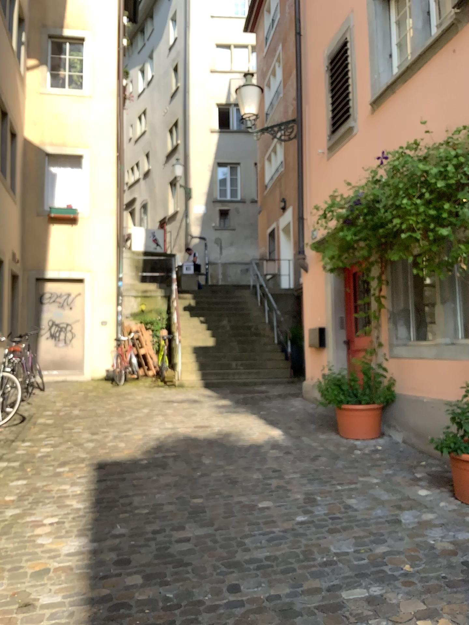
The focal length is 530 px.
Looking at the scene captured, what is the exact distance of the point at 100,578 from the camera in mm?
2713

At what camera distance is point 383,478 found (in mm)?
4109

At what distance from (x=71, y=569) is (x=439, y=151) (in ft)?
12.5

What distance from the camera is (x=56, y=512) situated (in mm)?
3574

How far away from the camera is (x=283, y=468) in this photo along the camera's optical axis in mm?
4449

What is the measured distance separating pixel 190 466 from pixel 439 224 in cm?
287

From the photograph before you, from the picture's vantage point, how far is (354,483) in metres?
4.02

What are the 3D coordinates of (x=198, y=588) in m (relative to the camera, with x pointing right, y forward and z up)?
(-0.19, 2.60, -1.37)

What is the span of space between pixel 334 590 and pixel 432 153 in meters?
3.24

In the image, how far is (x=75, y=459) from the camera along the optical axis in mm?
4840

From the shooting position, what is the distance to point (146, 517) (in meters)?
3.47

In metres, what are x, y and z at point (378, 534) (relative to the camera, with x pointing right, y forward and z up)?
(0.85, 3.14, -1.33)

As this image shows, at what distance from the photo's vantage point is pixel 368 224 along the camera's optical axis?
4.88 metres

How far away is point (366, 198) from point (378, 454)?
232cm

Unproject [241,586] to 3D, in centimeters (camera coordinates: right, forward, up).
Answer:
(3, 262, -136)

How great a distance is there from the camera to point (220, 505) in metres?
3.67
